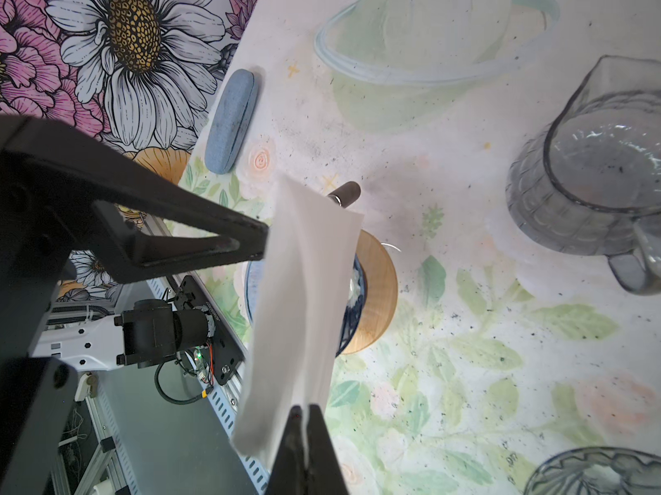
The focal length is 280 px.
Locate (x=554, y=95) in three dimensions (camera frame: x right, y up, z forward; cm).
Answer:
(19.8, 12.7, 27.7)

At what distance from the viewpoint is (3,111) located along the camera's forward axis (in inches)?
14.63

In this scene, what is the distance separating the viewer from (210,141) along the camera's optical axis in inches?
18.15

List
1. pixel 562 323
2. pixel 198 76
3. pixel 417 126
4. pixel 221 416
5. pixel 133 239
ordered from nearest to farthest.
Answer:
pixel 133 239 → pixel 562 323 → pixel 417 126 → pixel 221 416 → pixel 198 76

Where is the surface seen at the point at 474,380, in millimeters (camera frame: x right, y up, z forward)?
(140, -124, 283)

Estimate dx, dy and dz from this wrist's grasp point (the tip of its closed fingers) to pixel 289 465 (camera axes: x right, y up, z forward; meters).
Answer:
(0.000, 0.006, -0.027)

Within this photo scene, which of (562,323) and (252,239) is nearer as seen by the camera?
(252,239)

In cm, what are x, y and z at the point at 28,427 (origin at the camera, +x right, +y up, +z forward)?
(-9.2, -5.1, 7.3)

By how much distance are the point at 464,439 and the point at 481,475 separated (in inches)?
1.19

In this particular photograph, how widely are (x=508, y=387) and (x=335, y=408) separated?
191mm

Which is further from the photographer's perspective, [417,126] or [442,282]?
[417,126]

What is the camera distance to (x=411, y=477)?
0.301 m

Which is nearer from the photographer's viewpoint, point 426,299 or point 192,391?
point 426,299

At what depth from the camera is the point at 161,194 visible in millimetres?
92

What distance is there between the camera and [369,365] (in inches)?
13.12

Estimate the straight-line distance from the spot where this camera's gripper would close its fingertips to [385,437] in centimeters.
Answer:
28.1

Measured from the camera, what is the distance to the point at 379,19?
1.209 ft

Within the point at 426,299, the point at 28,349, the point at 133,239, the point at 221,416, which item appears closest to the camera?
the point at 28,349

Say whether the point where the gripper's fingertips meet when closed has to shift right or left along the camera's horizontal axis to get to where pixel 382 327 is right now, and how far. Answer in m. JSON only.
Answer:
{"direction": "right", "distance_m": 0.047}

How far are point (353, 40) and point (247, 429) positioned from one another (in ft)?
1.420

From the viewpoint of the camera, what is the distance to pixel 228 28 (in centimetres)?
52.9

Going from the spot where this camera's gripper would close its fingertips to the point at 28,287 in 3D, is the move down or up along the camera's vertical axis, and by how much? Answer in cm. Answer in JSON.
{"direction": "up", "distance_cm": 4.3}

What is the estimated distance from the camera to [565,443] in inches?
9.77

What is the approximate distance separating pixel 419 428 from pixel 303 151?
359mm

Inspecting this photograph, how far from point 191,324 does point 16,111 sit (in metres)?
0.396

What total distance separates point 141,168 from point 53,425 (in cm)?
8.8

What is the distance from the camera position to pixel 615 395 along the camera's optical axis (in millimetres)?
238
